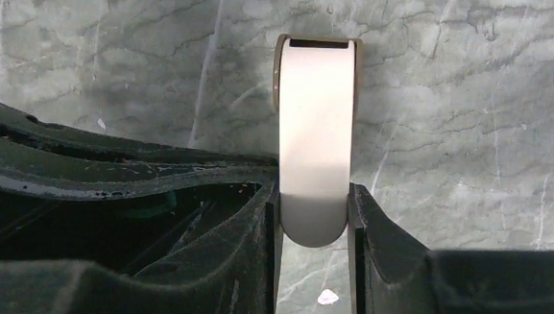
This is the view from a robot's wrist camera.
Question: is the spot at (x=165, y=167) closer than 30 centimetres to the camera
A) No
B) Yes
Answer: B)

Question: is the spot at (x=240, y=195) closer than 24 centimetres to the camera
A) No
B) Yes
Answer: B)

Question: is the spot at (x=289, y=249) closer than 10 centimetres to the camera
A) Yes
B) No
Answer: B)

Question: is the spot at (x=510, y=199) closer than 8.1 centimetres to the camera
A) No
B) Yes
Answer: A)

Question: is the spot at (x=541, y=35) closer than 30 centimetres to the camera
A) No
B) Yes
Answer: B)

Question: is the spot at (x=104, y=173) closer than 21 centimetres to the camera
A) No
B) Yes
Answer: B)

